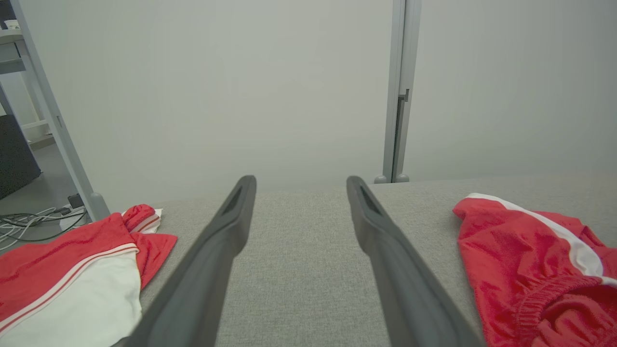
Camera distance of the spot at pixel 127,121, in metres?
The camera is 0.682 m from the spot at pixel 127,121.
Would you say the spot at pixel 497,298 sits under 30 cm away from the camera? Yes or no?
Yes.
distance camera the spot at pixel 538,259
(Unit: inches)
8.7 in, roughly.
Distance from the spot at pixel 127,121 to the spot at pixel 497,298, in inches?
~35.0 in
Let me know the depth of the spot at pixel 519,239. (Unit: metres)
The spot at pixel 519,239 sits about 0.230 m away.
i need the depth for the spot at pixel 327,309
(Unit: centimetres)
Approximately 22.3 cm.
